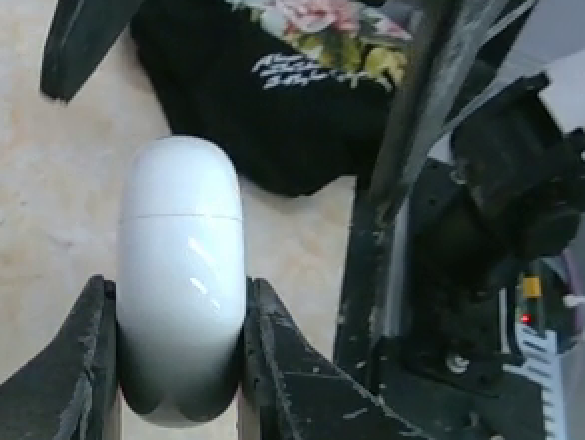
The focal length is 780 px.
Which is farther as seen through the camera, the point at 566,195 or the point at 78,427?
the point at 566,195

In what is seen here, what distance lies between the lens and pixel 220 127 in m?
0.547

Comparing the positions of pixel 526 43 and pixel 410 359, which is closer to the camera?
pixel 410 359

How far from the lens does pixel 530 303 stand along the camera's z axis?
0.592 metres

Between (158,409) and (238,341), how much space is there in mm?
16

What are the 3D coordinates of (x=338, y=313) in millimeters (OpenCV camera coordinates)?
(28, 60, 522)

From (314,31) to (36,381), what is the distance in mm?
541

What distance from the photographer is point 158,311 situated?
0.111m

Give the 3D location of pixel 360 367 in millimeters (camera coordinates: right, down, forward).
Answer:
(41, 93, 509)

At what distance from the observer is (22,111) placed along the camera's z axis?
51.8cm

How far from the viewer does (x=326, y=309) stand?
1.703 feet

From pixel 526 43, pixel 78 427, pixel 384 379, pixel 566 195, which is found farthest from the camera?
pixel 526 43

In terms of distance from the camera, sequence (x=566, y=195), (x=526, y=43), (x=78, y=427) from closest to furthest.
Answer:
(x=78, y=427), (x=566, y=195), (x=526, y=43)

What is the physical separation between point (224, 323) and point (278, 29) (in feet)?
1.641

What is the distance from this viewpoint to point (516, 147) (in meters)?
0.470

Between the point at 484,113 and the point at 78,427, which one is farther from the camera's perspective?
the point at 484,113

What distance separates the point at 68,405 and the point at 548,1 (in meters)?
0.757

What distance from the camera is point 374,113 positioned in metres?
0.566

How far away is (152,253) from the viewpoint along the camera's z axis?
112mm

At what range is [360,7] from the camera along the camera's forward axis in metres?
0.675

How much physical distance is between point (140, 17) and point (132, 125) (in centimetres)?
8.5

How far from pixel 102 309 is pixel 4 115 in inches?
16.84

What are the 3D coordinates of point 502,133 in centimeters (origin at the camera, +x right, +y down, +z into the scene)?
(12.1, -5.1, 47.7)
